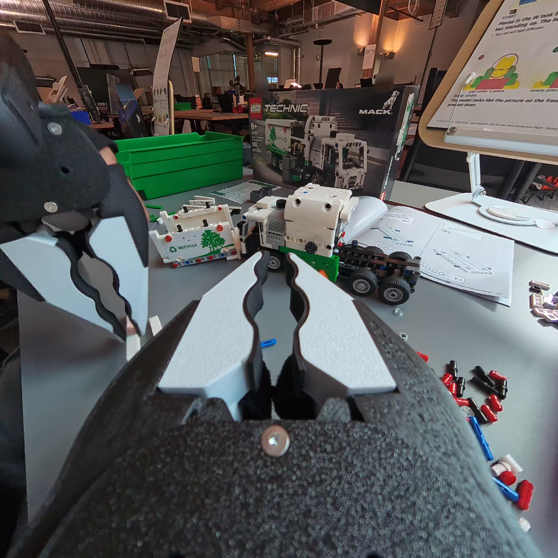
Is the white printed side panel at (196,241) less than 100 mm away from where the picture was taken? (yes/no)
No.
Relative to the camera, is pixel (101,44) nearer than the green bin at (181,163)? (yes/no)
No.
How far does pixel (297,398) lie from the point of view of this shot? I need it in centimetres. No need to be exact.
17 cm.
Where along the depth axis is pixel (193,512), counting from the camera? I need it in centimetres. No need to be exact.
4 cm.
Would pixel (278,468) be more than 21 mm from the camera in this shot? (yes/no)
Yes.
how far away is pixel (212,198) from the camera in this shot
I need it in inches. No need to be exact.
20 in.
